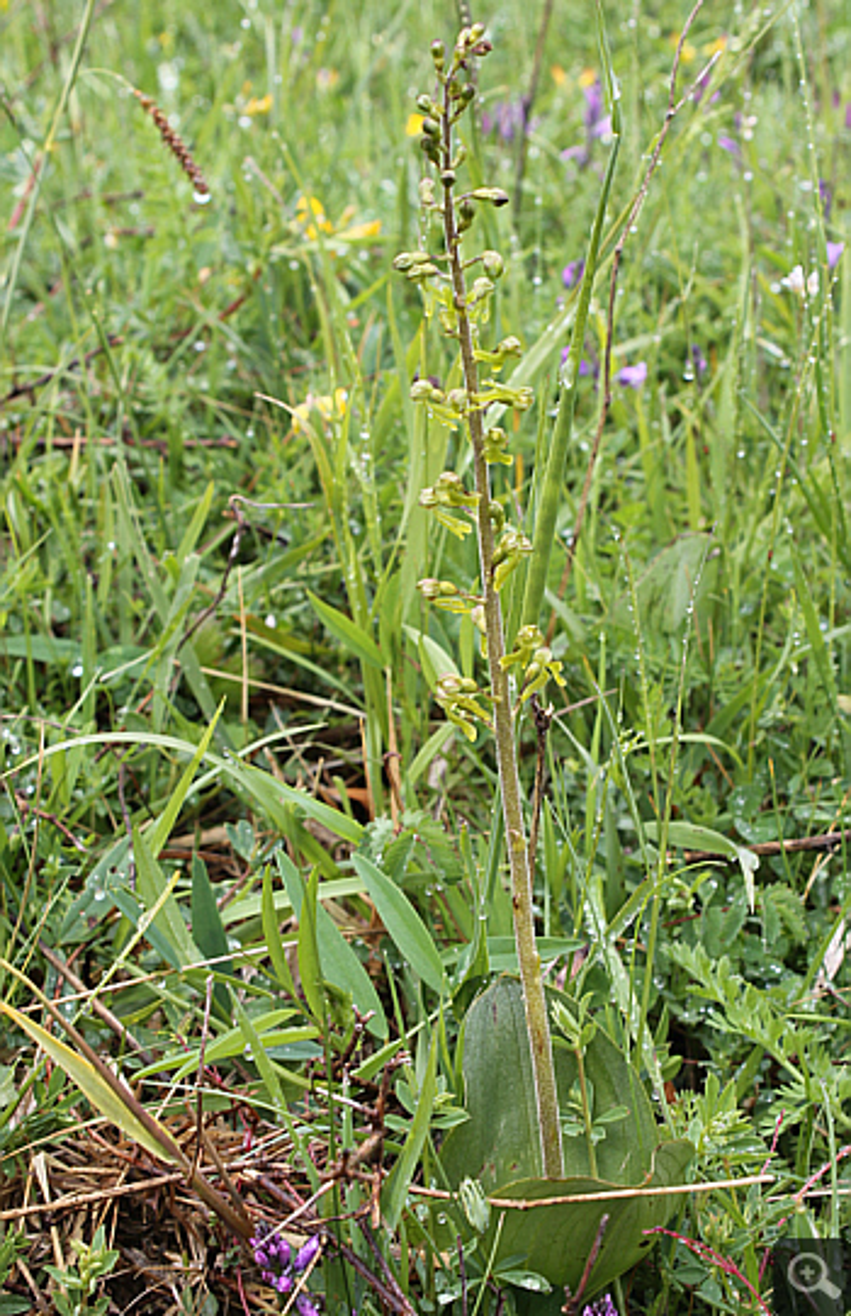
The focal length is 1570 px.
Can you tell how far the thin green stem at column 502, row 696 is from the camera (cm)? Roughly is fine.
approx. 43 cm
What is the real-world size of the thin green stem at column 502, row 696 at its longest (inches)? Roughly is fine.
approx. 12 in
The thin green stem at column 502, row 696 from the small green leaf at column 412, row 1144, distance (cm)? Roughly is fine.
approx. 13 cm
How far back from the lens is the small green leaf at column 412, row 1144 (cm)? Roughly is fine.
approx. 45 cm
